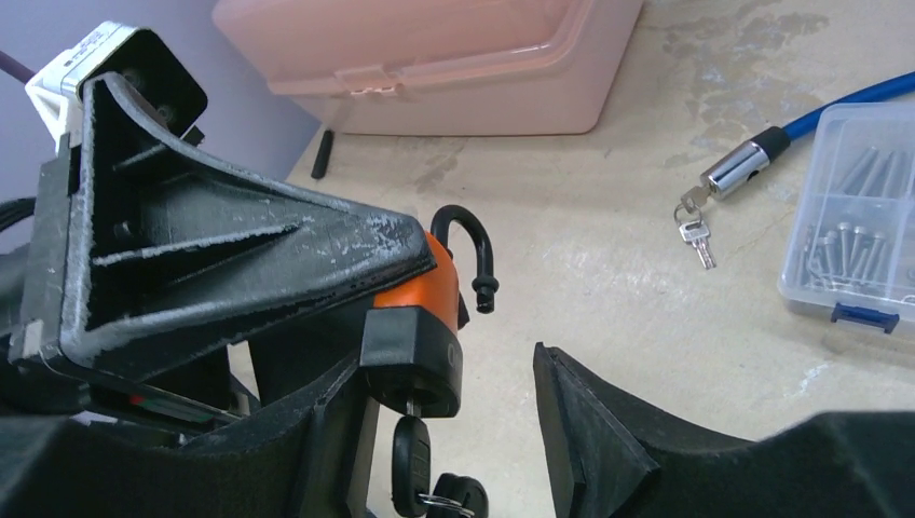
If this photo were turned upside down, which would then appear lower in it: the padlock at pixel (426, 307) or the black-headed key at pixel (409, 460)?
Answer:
the padlock
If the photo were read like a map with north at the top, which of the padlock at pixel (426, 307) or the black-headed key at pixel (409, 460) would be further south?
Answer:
the black-headed key
